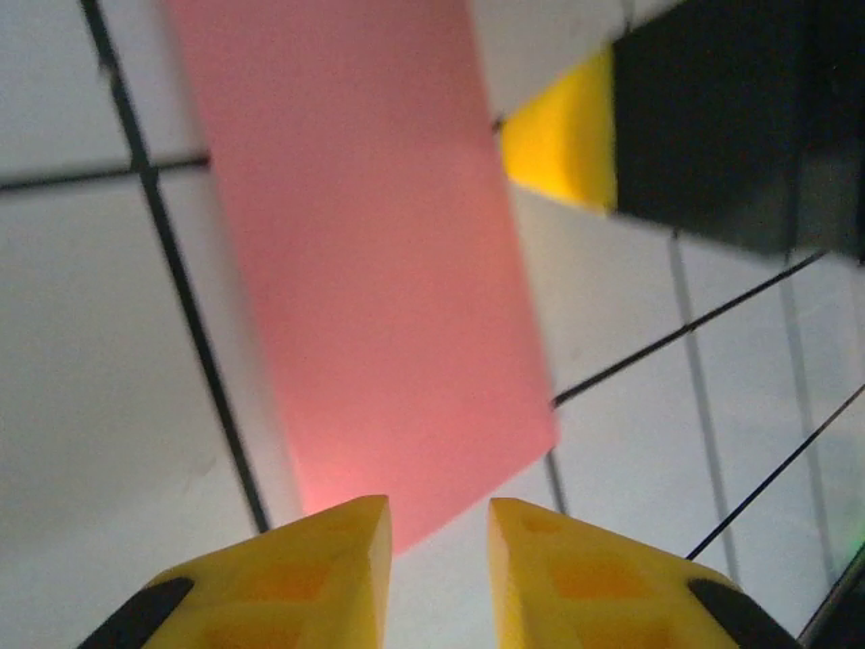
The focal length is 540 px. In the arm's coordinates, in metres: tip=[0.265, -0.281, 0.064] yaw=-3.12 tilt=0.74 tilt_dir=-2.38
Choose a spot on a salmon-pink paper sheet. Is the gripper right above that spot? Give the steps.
Salmon-pink paper sheet: at (343, 114)
Where the gripper would land: (312, 457)
Offset right in the picture ≈ 0.010 m
Offset up in the picture ≈ 0.095 m
Picture right, in the arm's axes = (cos(yaw), sin(yaw)) = (cos(-3.12), sin(-3.12)) = (-1.000, -0.022)
Picture up, in the arm's axes = (-sin(yaw), cos(yaw)) = (0.022, -1.000)
Move = offset right × picture right + offset up × picture up = 0.010 × (-1.000, -0.022) + 0.095 × (0.022, -1.000) = (-0.008, -0.095) m
Goal = tip + move = (0.265, -0.281) + (-0.008, -0.095) = (0.257, -0.376) m
Distance to move = √((-0.008)² + (-0.095)²) = 0.095 m
Lined up (within 0.02 m)? 0.095 ≥ 0.02, so no
